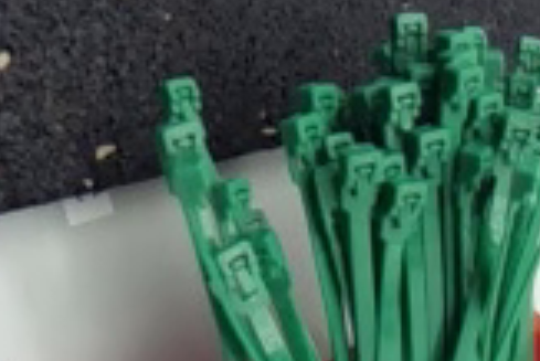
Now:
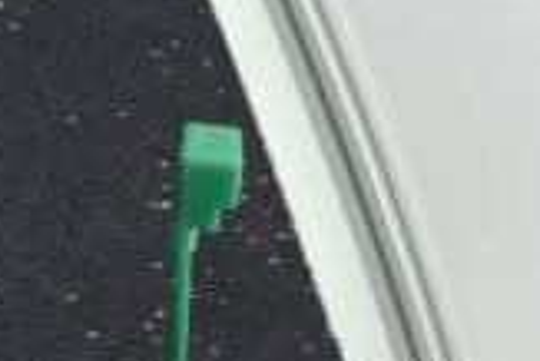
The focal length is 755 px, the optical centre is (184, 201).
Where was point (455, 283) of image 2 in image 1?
out of view
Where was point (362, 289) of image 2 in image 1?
out of view
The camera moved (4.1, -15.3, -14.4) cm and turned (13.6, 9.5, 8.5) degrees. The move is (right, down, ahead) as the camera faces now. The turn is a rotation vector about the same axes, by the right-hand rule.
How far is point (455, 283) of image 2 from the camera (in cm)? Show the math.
Same point in image 1: out of view, so can't triangulate
Depth by eye ≈ 61.5 cm
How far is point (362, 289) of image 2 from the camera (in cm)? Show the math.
Same point in image 1: out of view, so can't triangulate
Depth by eye ≈ 60.9 cm
